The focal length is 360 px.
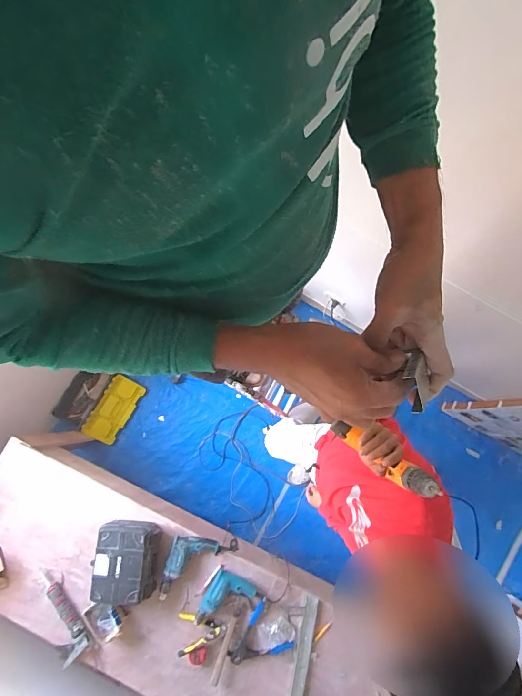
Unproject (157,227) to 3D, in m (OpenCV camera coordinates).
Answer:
(-0.067, -0.078, 0.236)

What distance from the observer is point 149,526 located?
143.0 centimetres

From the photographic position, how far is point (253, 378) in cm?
130.0

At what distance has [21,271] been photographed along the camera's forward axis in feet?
0.94

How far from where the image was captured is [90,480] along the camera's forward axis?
1547 mm

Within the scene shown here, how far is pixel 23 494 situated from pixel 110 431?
0.64 m

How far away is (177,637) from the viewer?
4.369ft

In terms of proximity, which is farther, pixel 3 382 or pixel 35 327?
pixel 3 382

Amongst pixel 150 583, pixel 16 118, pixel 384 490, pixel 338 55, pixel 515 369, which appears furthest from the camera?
pixel 515 369

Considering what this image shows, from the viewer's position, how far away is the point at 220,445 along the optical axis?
7.064ft

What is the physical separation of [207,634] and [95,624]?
410 mm

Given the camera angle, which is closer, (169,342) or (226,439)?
(169,342)

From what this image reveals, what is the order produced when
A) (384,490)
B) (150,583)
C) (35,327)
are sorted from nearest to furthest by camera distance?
(35,327) → (384,490) → (150,583)

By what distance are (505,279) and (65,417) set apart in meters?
2.40

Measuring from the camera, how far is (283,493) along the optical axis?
6.839 ft

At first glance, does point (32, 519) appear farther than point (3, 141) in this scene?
Yes

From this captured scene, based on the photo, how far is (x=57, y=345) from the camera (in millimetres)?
317

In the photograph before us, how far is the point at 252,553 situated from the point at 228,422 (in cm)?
80.9

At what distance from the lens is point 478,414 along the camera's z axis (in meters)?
1.88

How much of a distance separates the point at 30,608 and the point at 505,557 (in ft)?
7.44

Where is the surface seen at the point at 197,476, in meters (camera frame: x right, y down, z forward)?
(-0.365, 0.739, 2.083)

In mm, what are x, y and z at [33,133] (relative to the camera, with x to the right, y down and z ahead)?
(-98, -93, 156)

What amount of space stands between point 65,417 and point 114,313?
2112 millimetres
